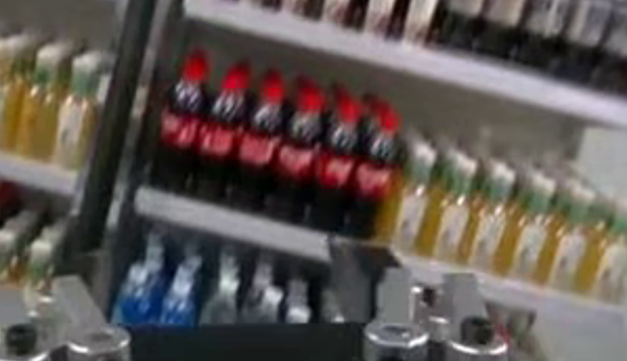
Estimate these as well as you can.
Q: distance from camera to point (443,95)? (Unit: centimetres)
A: 158
Q: How far does point (498,116) lie from the point of view of this shot? (Unit: centimetres)
A: 162
Q: Using depth, how far is point (97,64) from point (443,95)? (Unit: centimetres)
A: 77
Q: I'm checking: point (567,95) further than 60 centimeters from the camera? Reply YES or NO.
A: YES
Q: distance camera point (342,194)
(Unit: centimetres)
A: 128
Q: Work out how far point (481,206) is from the camera's viewpoint. (Unit: centimetres)
A: 130
Q: distance from camera to point (97,64)? (Unit: centimetres)
A: 122
